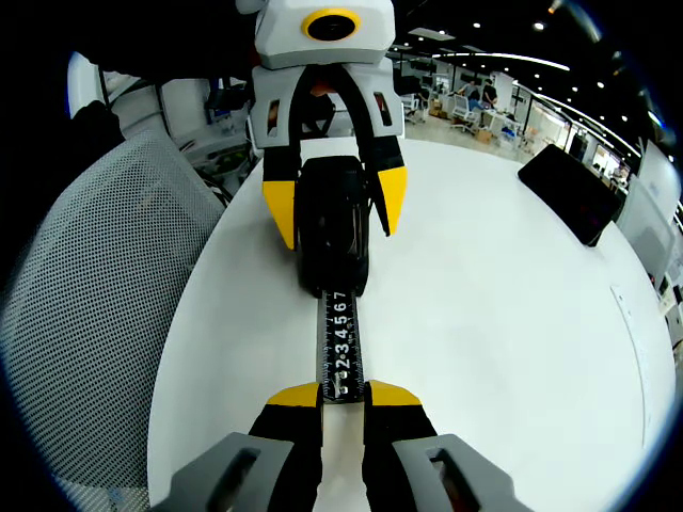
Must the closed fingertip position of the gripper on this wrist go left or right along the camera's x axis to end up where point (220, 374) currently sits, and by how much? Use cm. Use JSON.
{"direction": "left", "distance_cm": 8.7}

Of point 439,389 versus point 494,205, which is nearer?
point 439,389

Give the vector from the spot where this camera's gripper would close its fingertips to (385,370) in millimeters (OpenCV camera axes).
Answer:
(23, 0, 5)

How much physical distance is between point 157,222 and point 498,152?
406.0 cm

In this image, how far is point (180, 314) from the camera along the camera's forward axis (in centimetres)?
15.8

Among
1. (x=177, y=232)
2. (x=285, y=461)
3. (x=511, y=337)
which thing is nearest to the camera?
(x=285, y=461)

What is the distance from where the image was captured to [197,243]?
23.1 cm

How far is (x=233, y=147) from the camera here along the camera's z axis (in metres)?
0.917

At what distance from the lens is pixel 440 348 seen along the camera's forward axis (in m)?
0.138

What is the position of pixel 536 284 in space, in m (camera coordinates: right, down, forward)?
(0.198, 0.013, 0.168)

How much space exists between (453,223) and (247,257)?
0.705ft

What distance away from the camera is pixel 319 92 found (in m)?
0.134

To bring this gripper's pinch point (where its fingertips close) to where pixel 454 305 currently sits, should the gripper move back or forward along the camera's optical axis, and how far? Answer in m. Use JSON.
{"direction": "forward", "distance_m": 0.034}

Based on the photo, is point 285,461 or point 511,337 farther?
point 511,337

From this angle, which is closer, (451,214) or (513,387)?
(513,387)

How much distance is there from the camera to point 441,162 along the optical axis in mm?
340

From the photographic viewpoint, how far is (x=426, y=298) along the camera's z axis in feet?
0.541

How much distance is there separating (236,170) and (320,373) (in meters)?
1.472

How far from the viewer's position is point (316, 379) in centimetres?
12.8

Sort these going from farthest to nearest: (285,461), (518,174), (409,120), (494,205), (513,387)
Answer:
(409,120)
(518,174)
(494,205)
(513,387)
(285,461)

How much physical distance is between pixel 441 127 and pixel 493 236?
411.5 cm

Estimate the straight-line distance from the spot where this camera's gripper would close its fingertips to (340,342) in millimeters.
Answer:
21

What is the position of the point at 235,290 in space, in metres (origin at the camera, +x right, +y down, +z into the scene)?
(-0.089, 0.016, 0.173)

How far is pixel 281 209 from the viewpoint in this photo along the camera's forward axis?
13.9cm

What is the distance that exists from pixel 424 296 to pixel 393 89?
15.3cm

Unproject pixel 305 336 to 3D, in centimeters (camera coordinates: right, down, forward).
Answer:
(-2.5, 4.4, 14.8)

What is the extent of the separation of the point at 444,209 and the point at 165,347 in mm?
314
